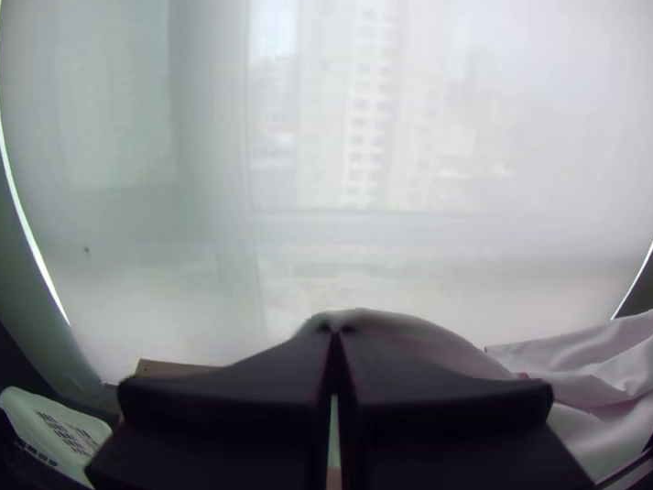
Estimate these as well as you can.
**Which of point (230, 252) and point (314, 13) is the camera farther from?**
Point (230, 252)

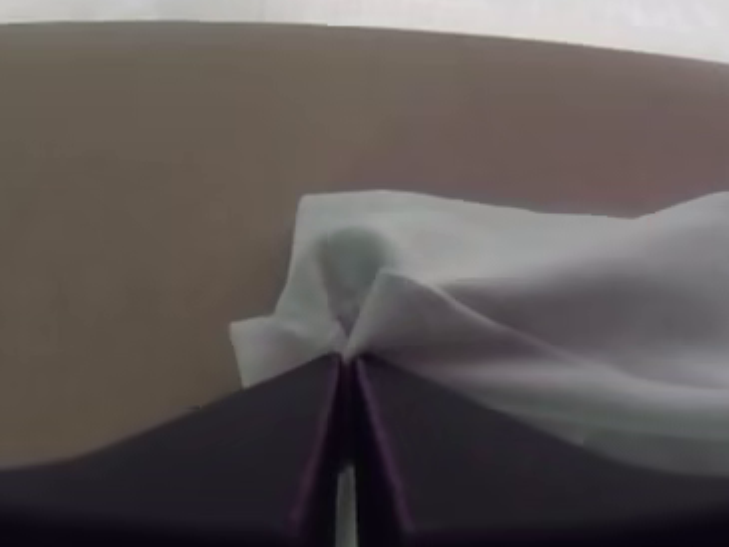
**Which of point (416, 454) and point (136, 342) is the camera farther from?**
Point (136, 342)

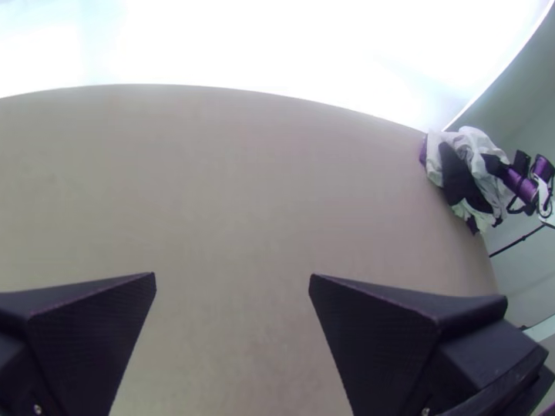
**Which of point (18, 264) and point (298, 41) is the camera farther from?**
Point (298, 41)

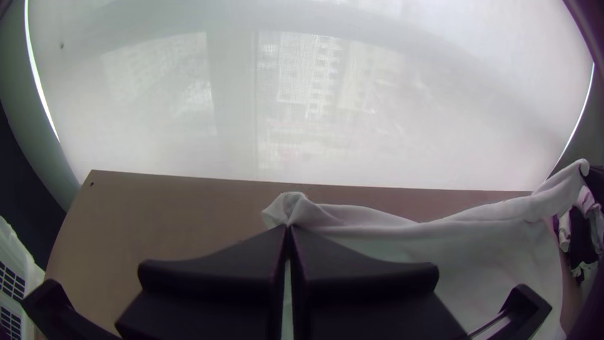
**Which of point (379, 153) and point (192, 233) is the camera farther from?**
Point (379, 153)

